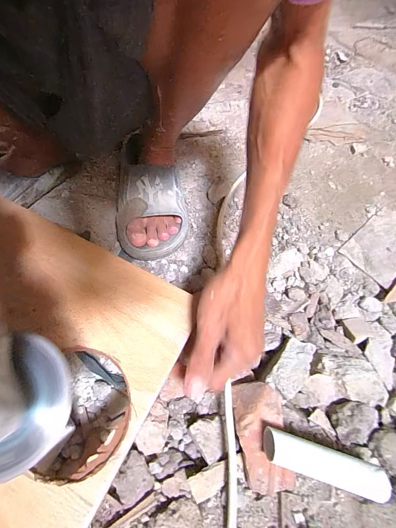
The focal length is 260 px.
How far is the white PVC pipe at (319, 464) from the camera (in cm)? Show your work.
Opposite edges: (263, 442), (392, 489)
Actual span ≈ 15.1 cm
Span in pixels = √((392 - 263)² + (489 - 442)²) = 137 px
Distance = focal length · actual span / span in pixels = 260 · 15.1 / 137 = 28.7 cm
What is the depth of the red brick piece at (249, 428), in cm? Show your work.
Opposite edges: (252, 382), (273, 494)
Actual span ≈ 13.4 cm
Span in pixels = √((273 - 252)² + (494 - 382)²) = 114 px
Distance = focal length · actual span / span in pixels = 260 · 13.4 / 114 = 30.6 cm
